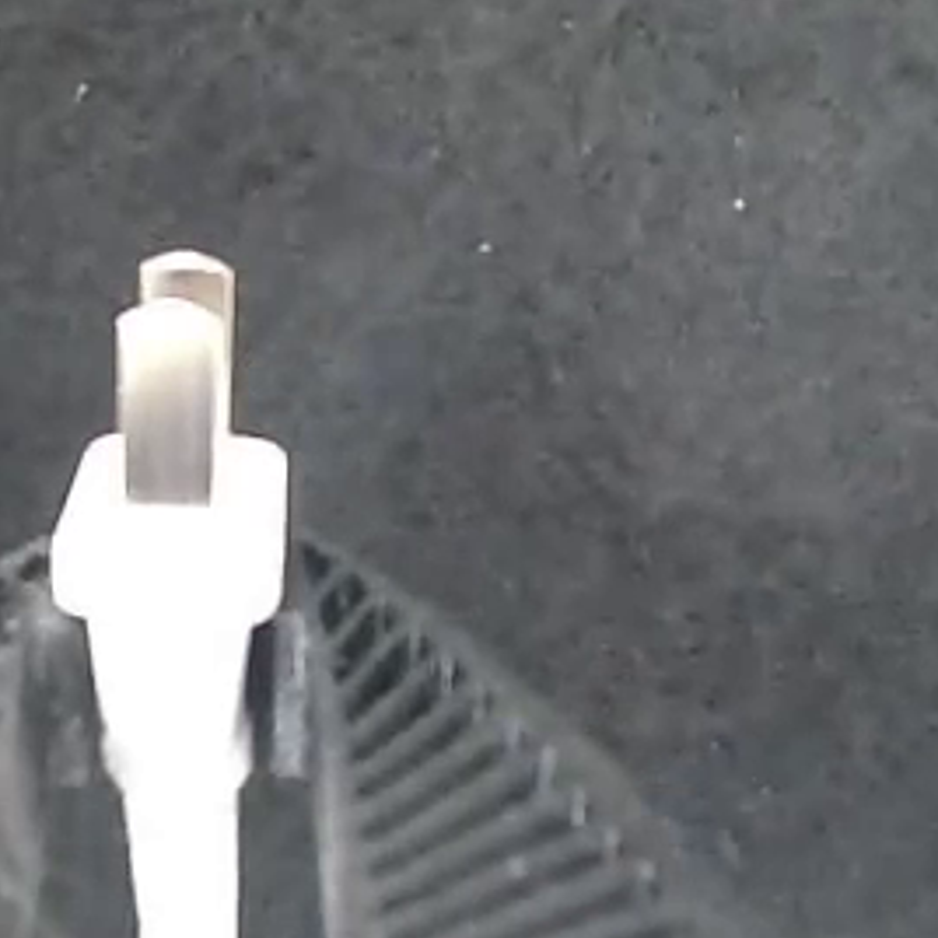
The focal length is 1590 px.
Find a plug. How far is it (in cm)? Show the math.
Location: (180, 729)
Opposite edges: (75, 617), (271, 617)
Apparent size = 271 - 75 = 196 px
Actual size ≈ 1.4 cm
Depth = focal length × actual size / apparent size = 1590 × 1.4 / 196 = 11.4 cm
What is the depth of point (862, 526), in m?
0.158
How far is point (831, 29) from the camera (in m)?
0.156
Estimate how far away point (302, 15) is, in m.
0.155
